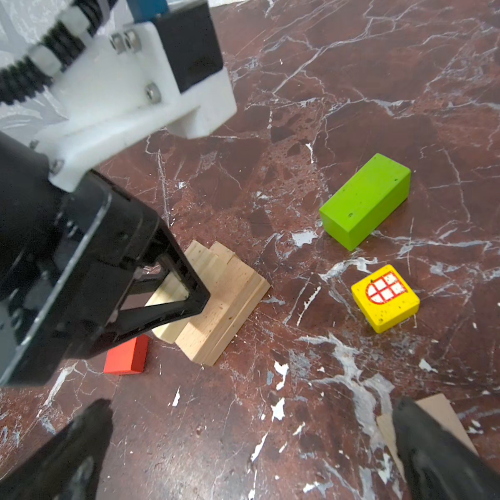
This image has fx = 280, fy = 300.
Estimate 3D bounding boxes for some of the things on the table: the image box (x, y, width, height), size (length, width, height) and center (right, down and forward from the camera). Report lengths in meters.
- green rectangular block: [320, 154, 91, 97], [0.067, 0.031, 0.028], [0.088, -0.030, 0.214] m

